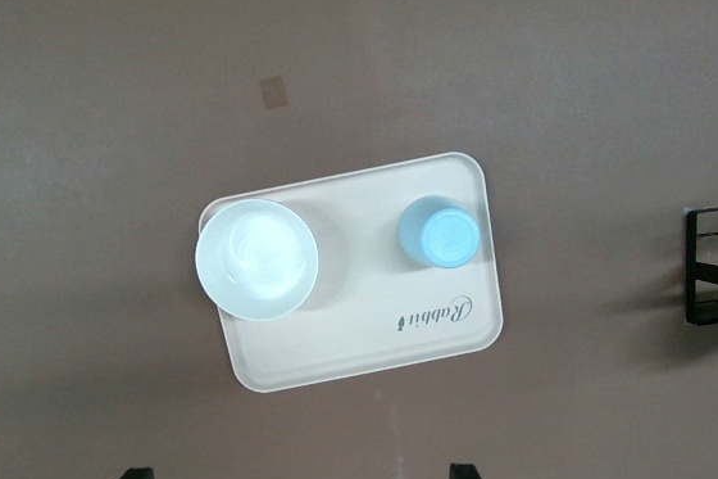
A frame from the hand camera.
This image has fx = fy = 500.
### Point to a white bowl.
[257, 258]

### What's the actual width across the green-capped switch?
not in this picture

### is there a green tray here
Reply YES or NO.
NO

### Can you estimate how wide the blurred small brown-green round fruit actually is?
blurred small brown-green round fruit not visible

